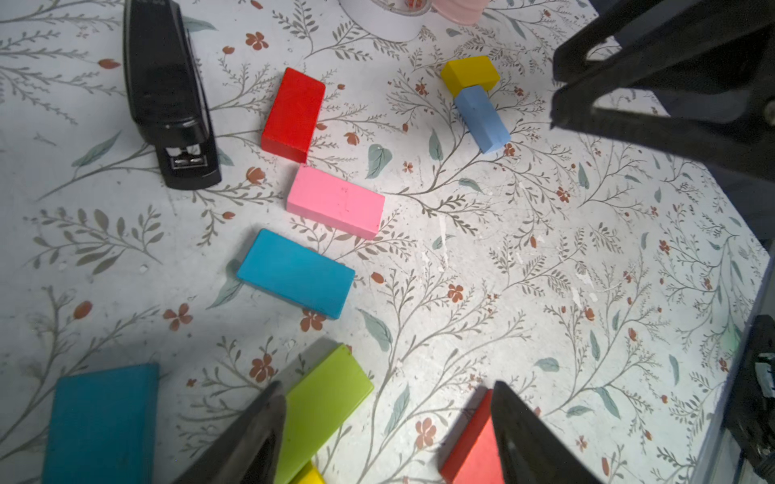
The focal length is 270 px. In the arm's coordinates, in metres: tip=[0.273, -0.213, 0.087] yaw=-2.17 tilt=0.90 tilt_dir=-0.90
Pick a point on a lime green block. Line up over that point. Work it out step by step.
Lime green block: at (332, 390)
Going straight down, the gripper lands at: (348, 382)
Offset right in the picture ≈ -0.009 m
Offset up in the picture ≈ -0.003 m
Picture right, in the arm's axes = (cos(yaw), sin(yaw)) = (cos(-2.17), sin(-2.17)) = (-0.564, -0.826)
Picture up, in the arm's axes = (-sin(yaw), cos(yaw)) = (0.826, -0.564)
Move = offset right * picture right + offset up * picture up = -0.009 * (-0.564, -0.826) + (-0.003) * (0.826, -0.564) = (0.003, 0.009) m
Target = tip + move = (0.273, -0.213) + (0.003, 0.009) = (0.276, -0.204) m
Distance to move = sqrt(0.003^2 + 0.009^2) = 0.009 m
Lined up before the move (within 0.02 m)? 0.009 < 0.02, so yes
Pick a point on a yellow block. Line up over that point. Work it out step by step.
Yellow block: at (464, 73)
Going straight down, the gripper lands at: (348, 382)
Offset right in the picture ≈ 0.100 m
Offset up in the picture ≈ 0.256 m
Picture right, in the arm's axes = (cos(yaw), sin(yaw)) = (cos(-2.17), sin(-2.17)) = (-0.564, -0.826)
Picture up, in the arm's axes = (-sin(yaw), cos(yaw)) = (0.826, -0.564)
Move = offset right * picture right + offset up * picture up = 0.100 * (-0.564, -0.826) + 0.256 * (0.826, -0.564) = (0.155, -0.227) m
Target = tip + move = (0.273, -0.213) + (0.155, -0.227) = (0.428, -0.440) m
Distance to move = sqrt(0.155^2 + (-0.227)^2) = 0.275 m
Lined up before the move (within 0.02 m)? 0.275 >= 0.02, so no
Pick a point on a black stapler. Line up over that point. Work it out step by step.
Black stapler: at (168, 103)
Going straight down, the gripper lands at: (348, 382)
Offset right in the picture ≈ -0.100 m
Offset up in the picture ≈ 0.115 m
Picture right, in the arm's axes = (cos(yaw), sin(yaw)) = (cos(-2.17), sin(-2.17)) = (-0.564, -0.826)
Picture up, in the arm's axes = (-sin(yaw), cos(yaw)) = (0.826, -0.564)
Move = offset right * picture right + offset up * picture up = -0.100 * (-0.564, -0.826) + 0.115 * (0.826, -0.564) = (0.151, 0.018) m
Target = tip + move = (0.273, -0.213) + (0.151, 0.018) = (0.424, -0.195) m
Distance to move = sqrt(0.151^2 + 0.018^2) = 0.152 m
Lined up before the move (within 0.02 m)? 0.152 >= 0.02, so no
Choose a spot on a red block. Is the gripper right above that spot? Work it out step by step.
Red block: at (286, 138)
Going straight down, the gripper lands at: (348, 382)
Offset right in the picture ≈ -0.050 m
Offset up in the picture ≈ 0.137 m
Picture right, in the arm's axes = (cos(yaw), sin(yaw)) = (cos(-2.17), sin(-2.17)) = (-0.564, -0.826)
Picture up, in the arm's axes = (-sin(yaw), cos(yaw)) = (0.826, -0.564)
Move = offset right * picture right + offset up * picture up = -0.050 * (-0.564, -0.826) + 0.137 * (0.826, -0.564) = (0.141, -0.036) m
Target = tip + move = (0.273, -0.213) + (0.141, -0.036) = (0.414, -0.249) m
Distance to move = sqrt(0.141^2 + (-0.036)^2) = 0.146 m
Lined up (within 0.02 m)? 0.146 >= 0.02, so no
